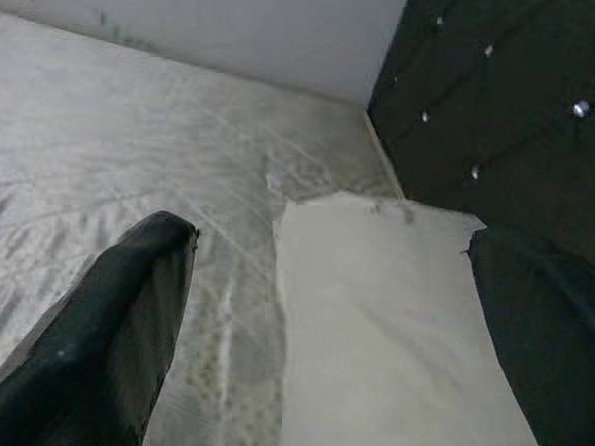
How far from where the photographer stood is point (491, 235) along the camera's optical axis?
3.70 inches

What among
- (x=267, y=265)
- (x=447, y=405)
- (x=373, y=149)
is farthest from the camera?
(x=373, y=149)

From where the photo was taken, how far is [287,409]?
0.44m

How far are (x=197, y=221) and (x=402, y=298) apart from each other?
391 millimetres

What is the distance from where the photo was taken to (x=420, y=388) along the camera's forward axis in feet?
1.25

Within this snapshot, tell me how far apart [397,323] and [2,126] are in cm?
78.6

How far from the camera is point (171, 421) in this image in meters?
0.45

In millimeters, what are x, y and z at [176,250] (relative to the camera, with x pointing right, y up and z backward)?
(-25, -6, -86)

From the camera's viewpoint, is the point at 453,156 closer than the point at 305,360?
No

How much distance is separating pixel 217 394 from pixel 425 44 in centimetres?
92.1

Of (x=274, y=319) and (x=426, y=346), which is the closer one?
(x=426, y=346)

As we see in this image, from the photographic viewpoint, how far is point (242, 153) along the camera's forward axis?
3.091 feet

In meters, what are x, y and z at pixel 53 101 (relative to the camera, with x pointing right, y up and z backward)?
(-0.523, 0.262, -0.895)

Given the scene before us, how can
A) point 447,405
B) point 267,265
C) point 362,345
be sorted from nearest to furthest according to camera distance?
point 447,405 → point 362,345 → point 267,265

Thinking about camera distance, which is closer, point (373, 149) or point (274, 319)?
point (274, 319)

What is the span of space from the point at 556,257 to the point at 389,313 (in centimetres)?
38.9

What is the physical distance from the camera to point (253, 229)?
74.3cm

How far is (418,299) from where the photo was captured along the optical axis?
1.528 feet

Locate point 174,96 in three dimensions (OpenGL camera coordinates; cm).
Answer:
(-31.8, 32.8, -107.5)

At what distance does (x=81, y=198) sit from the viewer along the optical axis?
682 millimetres

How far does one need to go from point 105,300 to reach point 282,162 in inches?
35.71

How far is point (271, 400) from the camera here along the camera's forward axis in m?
0.50

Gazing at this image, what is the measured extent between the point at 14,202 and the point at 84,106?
14.26 inches
